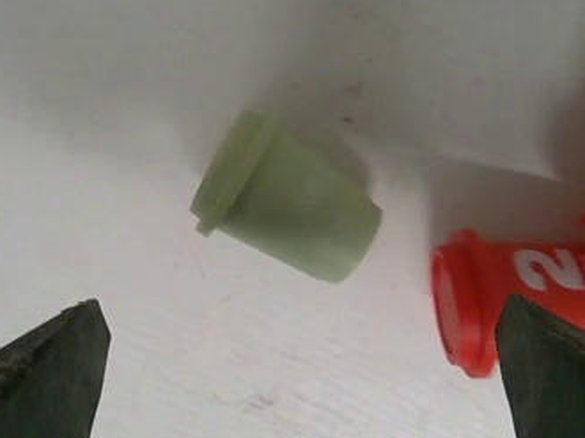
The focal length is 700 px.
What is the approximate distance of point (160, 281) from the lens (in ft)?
0.672

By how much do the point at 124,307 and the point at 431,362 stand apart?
0.091m

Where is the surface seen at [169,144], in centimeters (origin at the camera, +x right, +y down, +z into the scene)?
(-3.5, -2.1, 19.6)

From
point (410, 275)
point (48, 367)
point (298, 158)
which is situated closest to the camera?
point (48, 367)

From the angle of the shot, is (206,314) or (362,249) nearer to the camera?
(362,249)

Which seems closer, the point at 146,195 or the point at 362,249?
the point at 362,249

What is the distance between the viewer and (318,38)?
18.4cm

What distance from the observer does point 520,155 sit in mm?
183

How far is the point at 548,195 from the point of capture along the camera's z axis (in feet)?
0.602

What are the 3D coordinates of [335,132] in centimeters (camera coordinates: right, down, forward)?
(1.2, -2.3, 18.8)

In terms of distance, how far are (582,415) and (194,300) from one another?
0.123 meters

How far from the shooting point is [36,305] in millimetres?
213

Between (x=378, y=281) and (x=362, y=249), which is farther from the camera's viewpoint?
(x=378, y=281)

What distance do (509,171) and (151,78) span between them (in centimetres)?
10.0

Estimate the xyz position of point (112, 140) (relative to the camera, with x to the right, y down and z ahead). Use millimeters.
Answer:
(-52, -23, 198)

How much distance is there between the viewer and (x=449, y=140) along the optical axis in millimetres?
184

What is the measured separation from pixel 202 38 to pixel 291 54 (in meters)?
0.025

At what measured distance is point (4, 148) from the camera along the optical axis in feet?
0.666

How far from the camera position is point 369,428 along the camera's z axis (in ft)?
0.673

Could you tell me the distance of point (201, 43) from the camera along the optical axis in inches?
7.41

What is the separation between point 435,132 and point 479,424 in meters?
0.084

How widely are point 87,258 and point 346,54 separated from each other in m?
0.097

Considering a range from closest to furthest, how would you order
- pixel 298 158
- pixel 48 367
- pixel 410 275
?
pixel 48 367 < pixel 298 158 < pixel 410 275
